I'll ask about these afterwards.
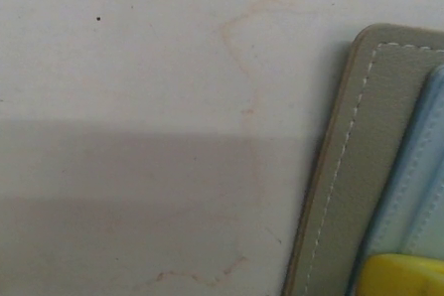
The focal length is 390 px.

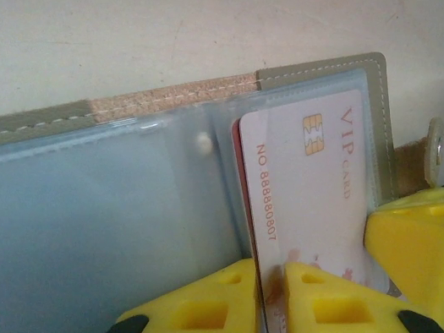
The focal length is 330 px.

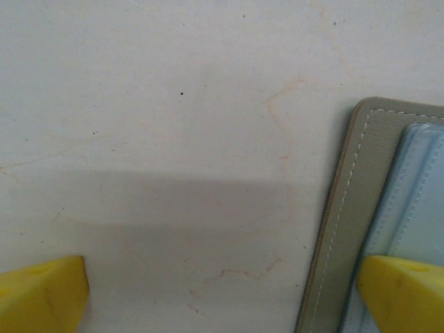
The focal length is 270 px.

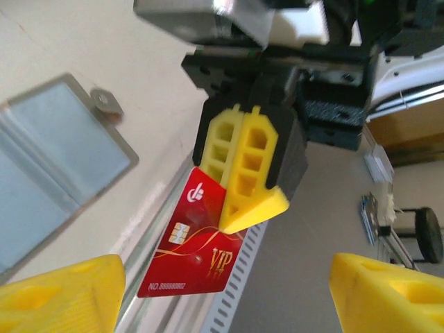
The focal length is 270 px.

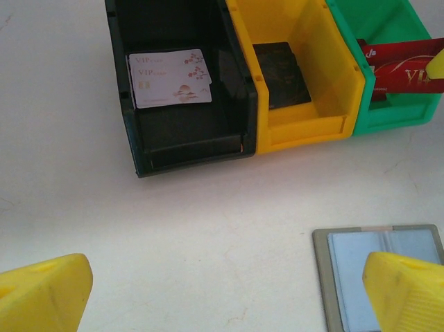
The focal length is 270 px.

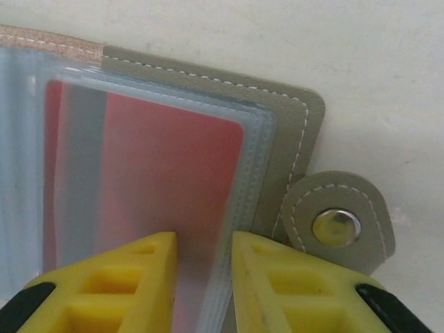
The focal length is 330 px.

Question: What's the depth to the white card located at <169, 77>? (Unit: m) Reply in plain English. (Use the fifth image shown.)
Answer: The white card located at <169, 77> appears at a camera distance of 0.320 m.

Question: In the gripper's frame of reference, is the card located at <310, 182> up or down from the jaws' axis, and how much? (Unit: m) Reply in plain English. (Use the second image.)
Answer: The tool-frame vertical offset from the gripper line to the card located at <310, 182> comes out to 0.018 m up.

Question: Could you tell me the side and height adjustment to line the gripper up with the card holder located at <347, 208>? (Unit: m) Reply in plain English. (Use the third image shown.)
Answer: Before approaching the card holder located at <347, 208>, the arm must first move 0.035 m to the right and 0.026 m up.

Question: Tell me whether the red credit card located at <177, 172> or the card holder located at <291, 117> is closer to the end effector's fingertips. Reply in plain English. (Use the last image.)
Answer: The jaws are nearer to one of the red credit card located at <177, 172> and the card holder located at <291, 117>, namely the red credit card.

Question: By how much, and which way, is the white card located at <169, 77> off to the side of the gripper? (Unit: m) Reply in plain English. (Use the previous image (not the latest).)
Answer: Measured sideways from the fingers, the position of the white card located at <169, 77> is 0.065 m to the left.

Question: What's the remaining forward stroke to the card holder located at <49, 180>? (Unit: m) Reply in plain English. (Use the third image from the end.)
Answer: Depth-wise, along the approach, the card holder located at <49, 180> lies in front of the fingers by 0.123 m.

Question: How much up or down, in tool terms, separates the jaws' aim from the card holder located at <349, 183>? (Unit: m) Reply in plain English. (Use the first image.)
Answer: In the wrist view, the vertical jog that puts the tool tip in line with the card holder located at <349, 183> is 0.027 m up.

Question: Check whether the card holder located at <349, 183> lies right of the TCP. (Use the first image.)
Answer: Yes.

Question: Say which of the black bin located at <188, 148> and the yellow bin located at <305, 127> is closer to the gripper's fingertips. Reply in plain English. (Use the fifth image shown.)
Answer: Between the black bin located at <188, 148> and the yellow bin located at <305, 127>, the end effector is closest to the black bin.

